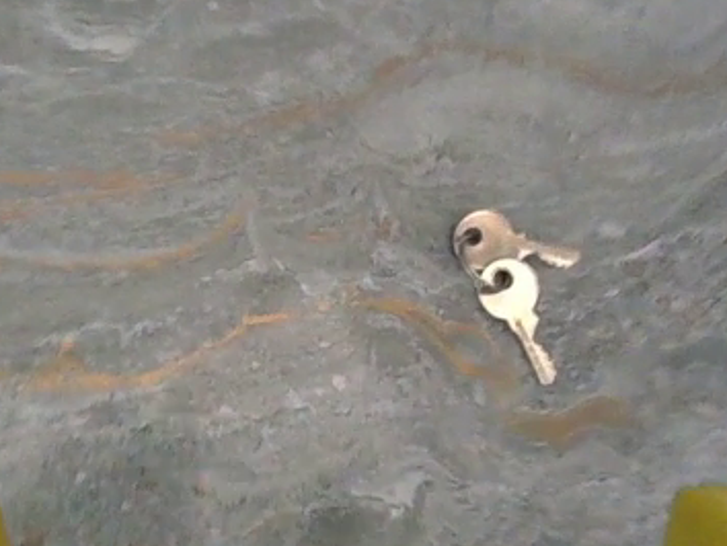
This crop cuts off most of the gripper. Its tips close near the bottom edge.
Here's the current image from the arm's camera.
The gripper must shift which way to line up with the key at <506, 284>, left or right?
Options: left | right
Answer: right
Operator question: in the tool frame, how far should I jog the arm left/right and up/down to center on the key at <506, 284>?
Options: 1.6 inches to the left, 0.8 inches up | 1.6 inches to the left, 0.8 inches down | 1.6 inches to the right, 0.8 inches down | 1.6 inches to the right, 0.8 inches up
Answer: 1.6 inches to the right, 0.8 inches down
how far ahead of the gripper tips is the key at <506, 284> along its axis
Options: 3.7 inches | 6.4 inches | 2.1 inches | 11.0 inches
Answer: 3.7 inches
